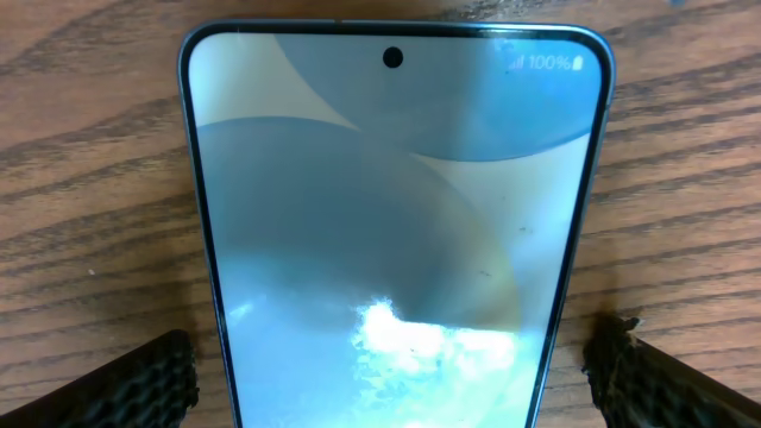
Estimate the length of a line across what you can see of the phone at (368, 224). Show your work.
True span ≈ 7.5 cm
Edge pixels: (202, 224), (580, 224)
Span in pixels = 580 - 202 = 378 px
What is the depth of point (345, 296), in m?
0.083
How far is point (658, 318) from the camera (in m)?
0.094
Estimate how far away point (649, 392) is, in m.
0.078
